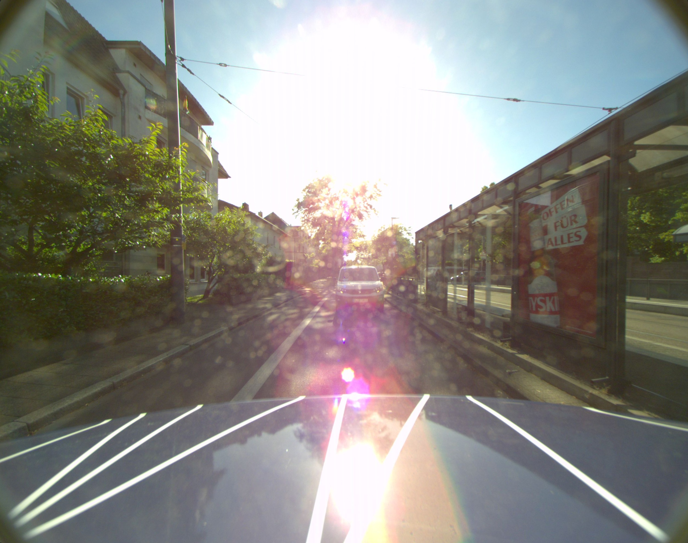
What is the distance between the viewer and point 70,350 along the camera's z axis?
416 cm

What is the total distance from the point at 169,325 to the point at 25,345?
276cm

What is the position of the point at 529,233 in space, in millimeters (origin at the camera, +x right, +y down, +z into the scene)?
(2554, -563, 3340)

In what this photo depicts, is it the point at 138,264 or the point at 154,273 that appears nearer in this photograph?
the point at 138,264

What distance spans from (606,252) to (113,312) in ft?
25.1

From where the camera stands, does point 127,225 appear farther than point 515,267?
Yes

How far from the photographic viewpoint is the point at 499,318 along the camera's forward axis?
15.0 ft

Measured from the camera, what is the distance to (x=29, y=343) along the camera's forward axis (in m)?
3.57

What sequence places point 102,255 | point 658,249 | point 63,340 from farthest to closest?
1. point 658,249
2. point 102,255
3. point 63,340

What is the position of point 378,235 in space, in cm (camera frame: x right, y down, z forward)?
(763, -885, 5482)

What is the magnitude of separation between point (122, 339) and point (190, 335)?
1254 millimetres

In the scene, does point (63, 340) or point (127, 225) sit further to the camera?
point (127, 225)

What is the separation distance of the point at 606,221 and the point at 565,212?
0.53m

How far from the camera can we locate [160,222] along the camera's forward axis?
21.3ft

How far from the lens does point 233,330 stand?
6766mm

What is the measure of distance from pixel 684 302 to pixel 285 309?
1670 cm

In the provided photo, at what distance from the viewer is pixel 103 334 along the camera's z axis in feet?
15.3

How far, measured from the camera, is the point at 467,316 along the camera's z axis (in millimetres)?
5000

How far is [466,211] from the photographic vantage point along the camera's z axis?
16.6 ft

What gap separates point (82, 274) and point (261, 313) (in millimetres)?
5041

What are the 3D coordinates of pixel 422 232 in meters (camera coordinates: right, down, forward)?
(2.62, -1.39, 8.18)

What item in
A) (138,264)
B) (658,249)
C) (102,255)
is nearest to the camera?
(102,255)

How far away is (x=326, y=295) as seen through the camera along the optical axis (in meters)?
16.4
